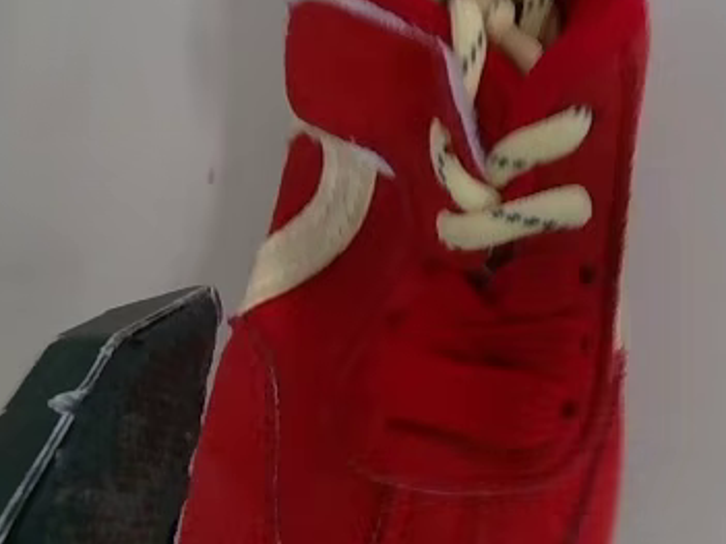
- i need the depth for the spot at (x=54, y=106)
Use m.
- 0.15 metres.
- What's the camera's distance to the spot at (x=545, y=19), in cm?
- 13 centimetres.
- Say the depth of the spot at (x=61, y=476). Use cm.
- 7 centimetres.
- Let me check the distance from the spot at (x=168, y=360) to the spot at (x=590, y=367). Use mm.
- 63 millimetres.
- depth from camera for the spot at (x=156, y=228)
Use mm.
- 149 millimetres.
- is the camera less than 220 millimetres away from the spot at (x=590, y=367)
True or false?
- True.
